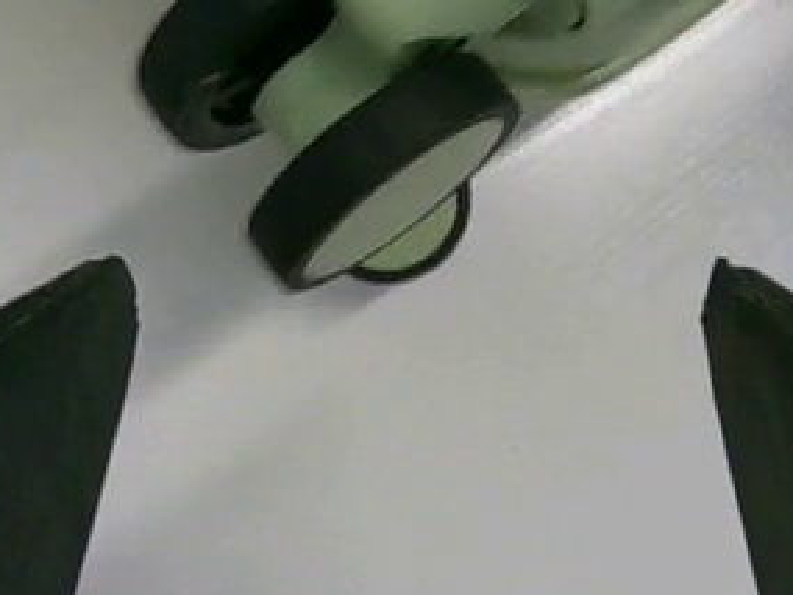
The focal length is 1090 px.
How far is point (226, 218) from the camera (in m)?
0.392
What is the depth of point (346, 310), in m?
0.394
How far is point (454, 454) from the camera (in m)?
0.394
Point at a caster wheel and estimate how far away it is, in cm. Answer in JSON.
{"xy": [390, 179], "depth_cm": 18.3}
